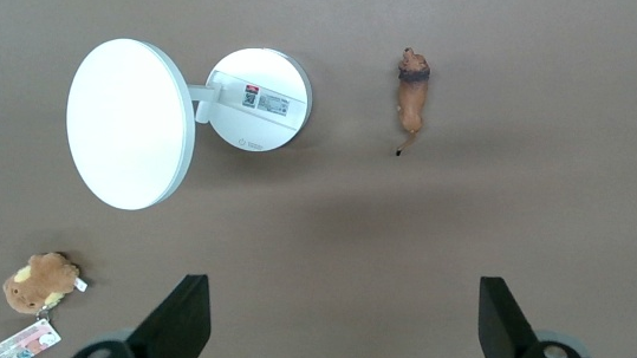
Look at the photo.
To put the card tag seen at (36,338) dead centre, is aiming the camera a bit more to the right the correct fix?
No.

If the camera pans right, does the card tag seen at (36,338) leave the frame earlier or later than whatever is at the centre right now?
Earlier.

